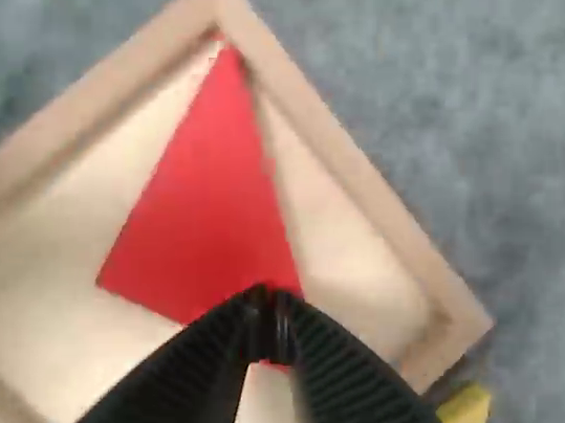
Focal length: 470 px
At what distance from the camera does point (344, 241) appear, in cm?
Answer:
13.2 centimetres
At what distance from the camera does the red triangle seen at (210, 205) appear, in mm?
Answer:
125 millimetres
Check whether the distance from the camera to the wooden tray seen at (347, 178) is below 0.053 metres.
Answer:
no
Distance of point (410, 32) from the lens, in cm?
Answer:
13.3 centimetres
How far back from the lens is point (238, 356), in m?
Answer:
0.105 metres
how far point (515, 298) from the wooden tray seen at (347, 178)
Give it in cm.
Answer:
6.8 centimetres
